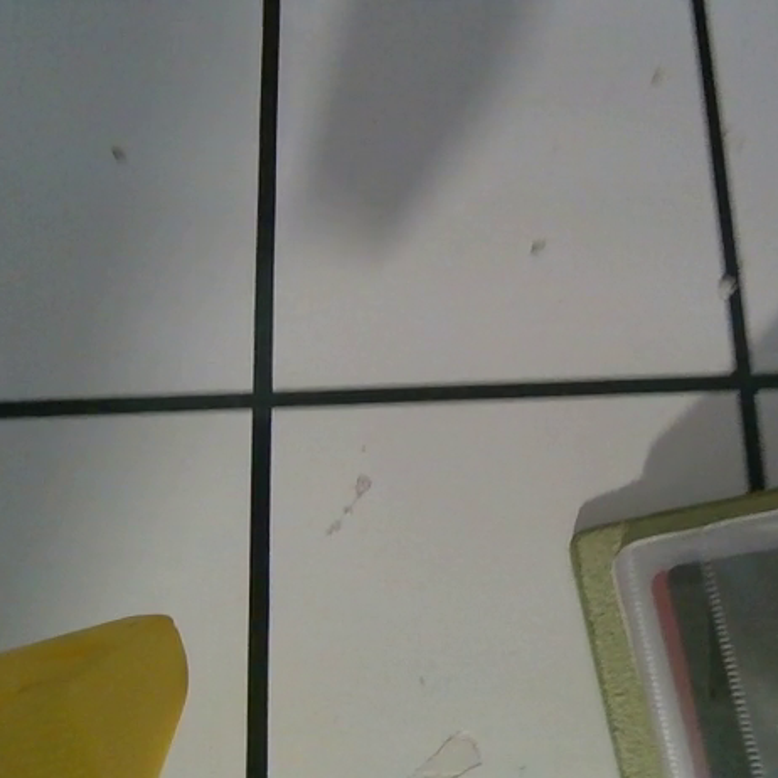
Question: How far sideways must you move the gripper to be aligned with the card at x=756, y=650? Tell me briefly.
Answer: Best guess: 4.7 cm to the right.

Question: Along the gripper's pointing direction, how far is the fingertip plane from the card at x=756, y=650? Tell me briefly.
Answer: 1.9 cm in the pointing direction.

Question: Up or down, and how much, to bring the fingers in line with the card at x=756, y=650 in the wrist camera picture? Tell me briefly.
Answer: Should be 2.0 cm down.

